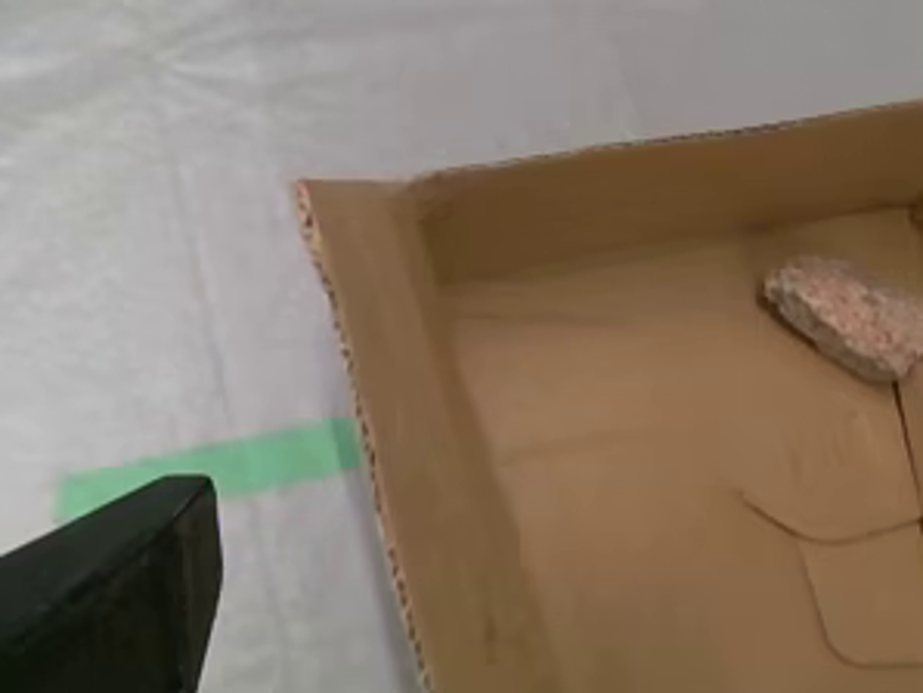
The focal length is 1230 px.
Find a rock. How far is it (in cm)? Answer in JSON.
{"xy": [862, 320], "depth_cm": 45.1}
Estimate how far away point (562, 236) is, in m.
0.43
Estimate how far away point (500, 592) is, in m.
0.29
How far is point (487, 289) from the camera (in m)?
0.45
